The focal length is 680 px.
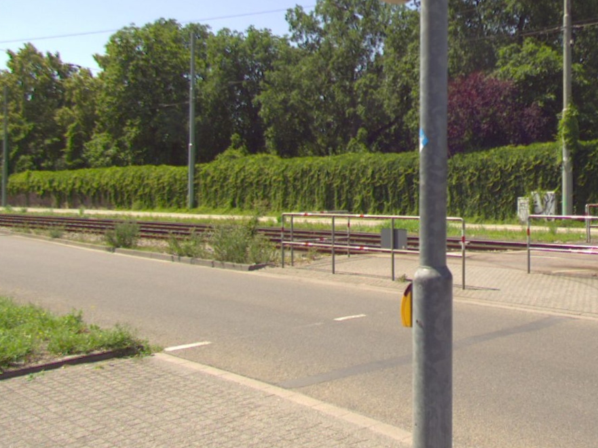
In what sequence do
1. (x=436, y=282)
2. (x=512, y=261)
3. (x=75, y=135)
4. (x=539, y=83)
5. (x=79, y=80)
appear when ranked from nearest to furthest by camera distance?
(x=436, y=282), (x=512, y=261), (x=539, y=83), (x=75, y=135), (x=79, y=80)

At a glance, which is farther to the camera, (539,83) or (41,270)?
(539,83)

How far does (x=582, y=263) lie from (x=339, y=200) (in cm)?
2054

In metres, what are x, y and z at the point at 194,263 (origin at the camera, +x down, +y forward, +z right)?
(0.79, 14.82, -2.08)

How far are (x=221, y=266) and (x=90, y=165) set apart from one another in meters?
52.4

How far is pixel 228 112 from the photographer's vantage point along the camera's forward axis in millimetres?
52061

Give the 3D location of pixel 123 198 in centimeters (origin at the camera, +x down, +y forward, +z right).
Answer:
(-183, 4960, -1172)

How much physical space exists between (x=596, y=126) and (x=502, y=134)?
12.6ft

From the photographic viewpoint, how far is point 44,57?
238ft

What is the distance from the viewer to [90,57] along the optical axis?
68680 mm

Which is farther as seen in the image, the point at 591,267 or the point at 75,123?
the point at 75,123

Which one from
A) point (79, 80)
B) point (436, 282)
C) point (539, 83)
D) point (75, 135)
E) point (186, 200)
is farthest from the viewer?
point (79, 80)

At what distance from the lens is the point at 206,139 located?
171 ft

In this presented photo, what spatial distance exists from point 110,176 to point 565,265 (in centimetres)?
4263

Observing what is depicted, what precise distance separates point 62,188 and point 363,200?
109 feet

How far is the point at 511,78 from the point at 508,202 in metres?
5.76

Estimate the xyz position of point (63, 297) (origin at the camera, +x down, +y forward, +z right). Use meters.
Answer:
(0.98, 10.37, -3.20)

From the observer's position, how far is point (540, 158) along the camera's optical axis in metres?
23.4

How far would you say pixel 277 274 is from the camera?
12707 mm

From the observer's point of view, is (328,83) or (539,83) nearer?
(539,83)

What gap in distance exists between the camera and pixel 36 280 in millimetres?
12600

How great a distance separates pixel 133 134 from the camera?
52412 millimetres

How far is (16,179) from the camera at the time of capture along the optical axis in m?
65.3
